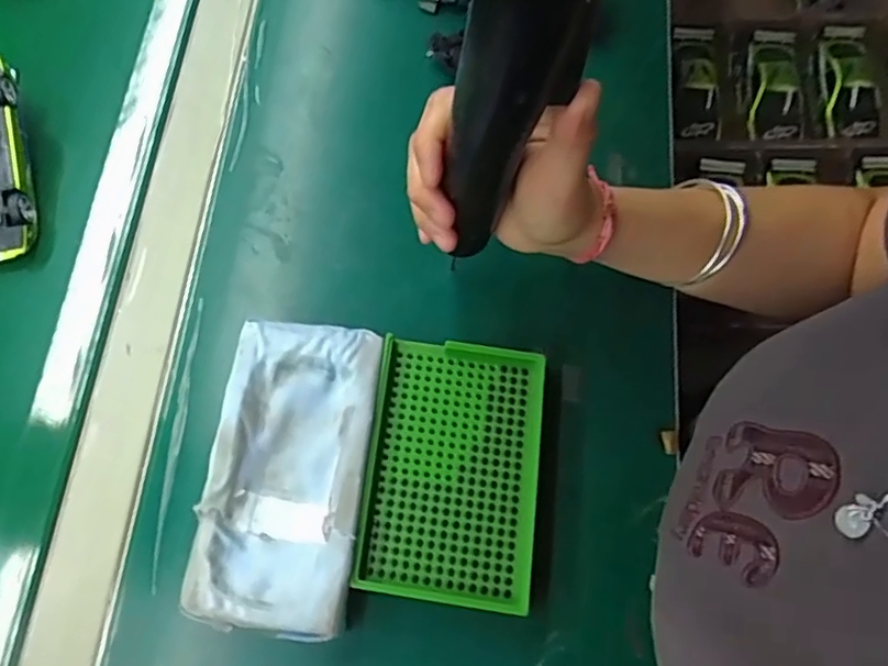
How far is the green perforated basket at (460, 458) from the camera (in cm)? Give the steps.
Endpoints: (474, 343), (437, 603)
True span ≈ 14.4 cm
Span in pixels = √((474 − 437)² + (603 − 343)²) = 263 px
Focal length ≈ 660 px
Distance = focal length × true span / span in pixels = 660 × 14.4 / 263 = 36.1 cm
